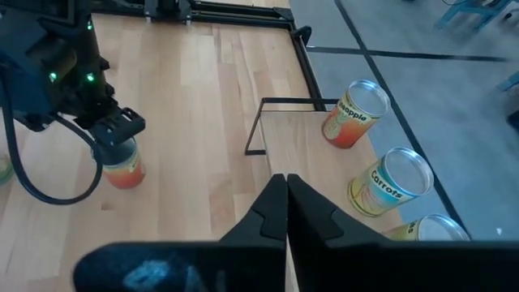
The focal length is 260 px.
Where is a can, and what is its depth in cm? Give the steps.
Location: (362, 105)
Edges: (327, 139), (379, 87)
Apparent size = sqrt((379 - 327)**2 + (139 - 87)**2) = 74 px
True size ~ 11.6 cm
Depth = focal length * true size / apparent size = 260 * 11.6 / 74 = 40.8 cm
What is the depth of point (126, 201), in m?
0.475
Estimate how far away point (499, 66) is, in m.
2.652
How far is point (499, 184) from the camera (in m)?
1.834
